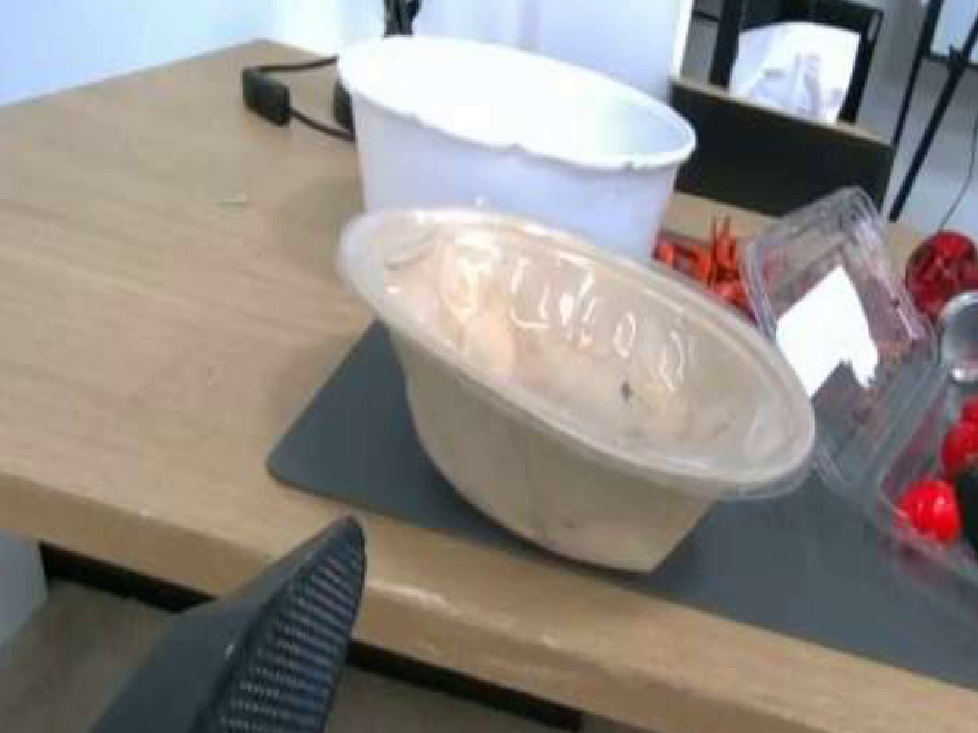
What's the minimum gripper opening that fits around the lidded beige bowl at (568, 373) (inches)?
6.5

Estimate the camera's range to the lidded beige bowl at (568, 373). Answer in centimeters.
33.2

